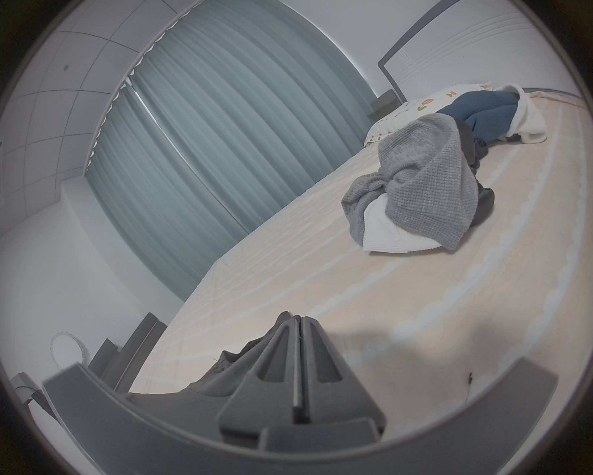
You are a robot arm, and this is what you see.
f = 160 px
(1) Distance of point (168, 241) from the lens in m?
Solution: 1.62
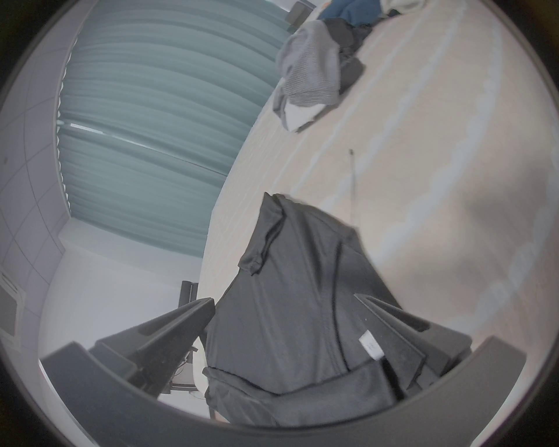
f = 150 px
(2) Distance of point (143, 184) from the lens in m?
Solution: 1.35
